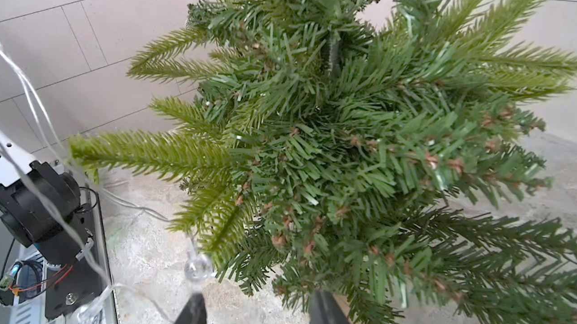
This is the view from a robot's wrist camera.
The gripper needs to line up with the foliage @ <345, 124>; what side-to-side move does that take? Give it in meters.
Right 0.045 meters.
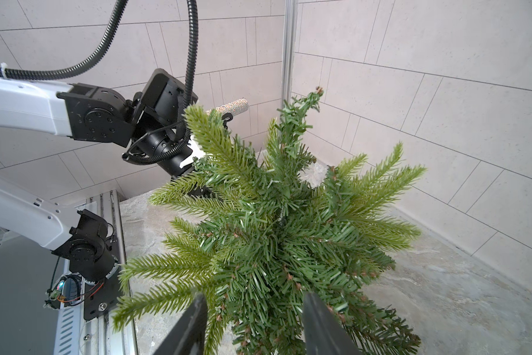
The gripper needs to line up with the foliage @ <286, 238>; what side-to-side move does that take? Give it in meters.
Right 0.030 meters.
